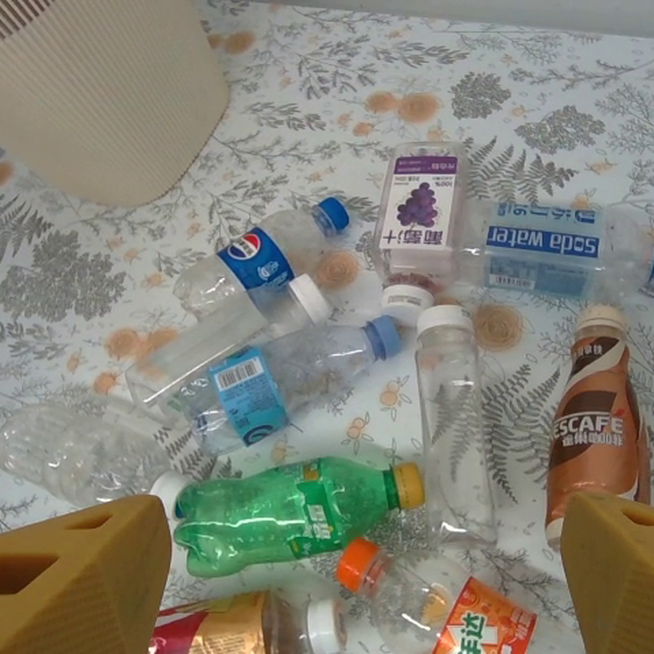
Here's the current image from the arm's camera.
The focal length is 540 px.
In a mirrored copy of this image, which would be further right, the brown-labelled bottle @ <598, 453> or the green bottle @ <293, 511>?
the green bottle

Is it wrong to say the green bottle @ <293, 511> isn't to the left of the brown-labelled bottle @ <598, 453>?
yes

